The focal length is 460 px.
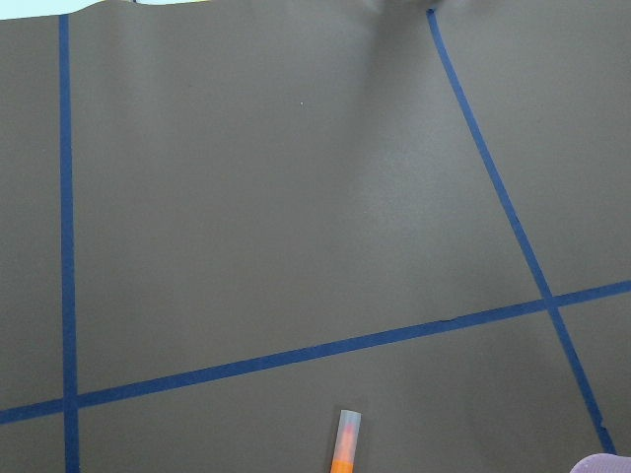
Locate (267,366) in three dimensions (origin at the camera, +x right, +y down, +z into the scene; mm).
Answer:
(-38, 103, 368)

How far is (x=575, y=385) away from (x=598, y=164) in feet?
0.758

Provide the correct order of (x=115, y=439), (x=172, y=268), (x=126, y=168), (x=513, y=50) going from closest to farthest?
(x=115, y=439)
(x=172, y=268)
(x=126, y=168)
(x=513, y=50)

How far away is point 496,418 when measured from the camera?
14.46 inches

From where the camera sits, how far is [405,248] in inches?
16.39

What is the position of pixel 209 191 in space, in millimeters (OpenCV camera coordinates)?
(-98, -43, 422)

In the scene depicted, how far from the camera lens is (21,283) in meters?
0.377

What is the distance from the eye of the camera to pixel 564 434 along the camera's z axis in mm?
367

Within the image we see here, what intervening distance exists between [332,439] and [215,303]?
0.469 ft

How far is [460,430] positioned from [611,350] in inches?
6.16

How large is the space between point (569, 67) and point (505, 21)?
0.300 ft

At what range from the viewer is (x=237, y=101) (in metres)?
0.462

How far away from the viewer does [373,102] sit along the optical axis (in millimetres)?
476

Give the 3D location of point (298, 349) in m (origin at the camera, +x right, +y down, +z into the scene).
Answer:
(-0.014, 0.091, 0.375)

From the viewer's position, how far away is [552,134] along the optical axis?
479 millimetres

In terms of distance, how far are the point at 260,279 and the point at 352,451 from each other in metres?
0.155

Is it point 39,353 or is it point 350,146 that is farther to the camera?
point 350,146

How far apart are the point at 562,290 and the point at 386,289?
0.161 meters

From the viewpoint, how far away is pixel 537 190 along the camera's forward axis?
452mm

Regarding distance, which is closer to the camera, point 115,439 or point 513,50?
point 115,439

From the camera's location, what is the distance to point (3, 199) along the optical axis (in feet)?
1.321

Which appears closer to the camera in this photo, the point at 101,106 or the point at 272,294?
the point at 272,294

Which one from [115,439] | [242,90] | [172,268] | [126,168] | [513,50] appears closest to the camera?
[115,439]
